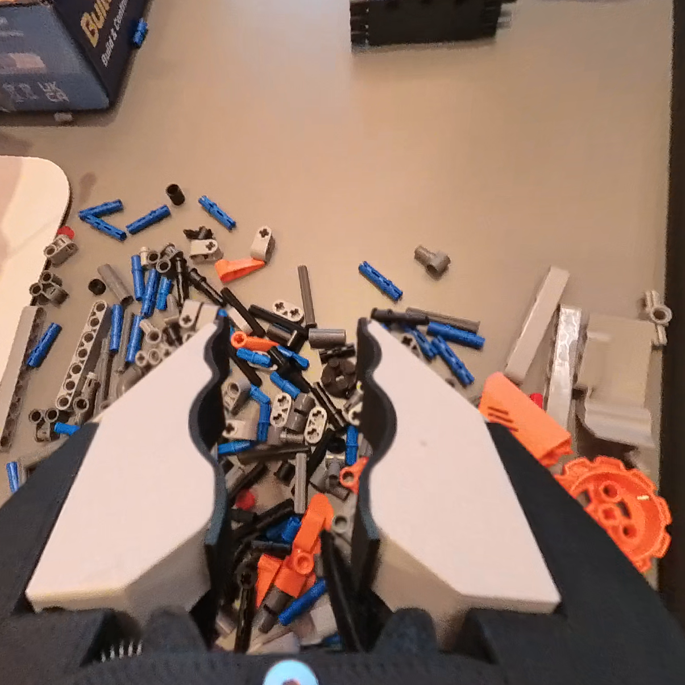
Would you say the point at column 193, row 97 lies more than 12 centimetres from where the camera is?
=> Yep.
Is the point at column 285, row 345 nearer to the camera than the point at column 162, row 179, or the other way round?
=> The point at column 285, row 345.
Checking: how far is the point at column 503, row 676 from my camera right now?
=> 5.0 centimetres.
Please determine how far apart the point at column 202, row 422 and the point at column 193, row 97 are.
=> 23.6 centimetres.
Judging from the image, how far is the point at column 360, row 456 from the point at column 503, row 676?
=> 13.5 centimetres.
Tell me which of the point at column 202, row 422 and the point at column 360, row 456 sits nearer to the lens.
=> The point at column 202, row 422.
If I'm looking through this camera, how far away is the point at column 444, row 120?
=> 24.6 centimetres.
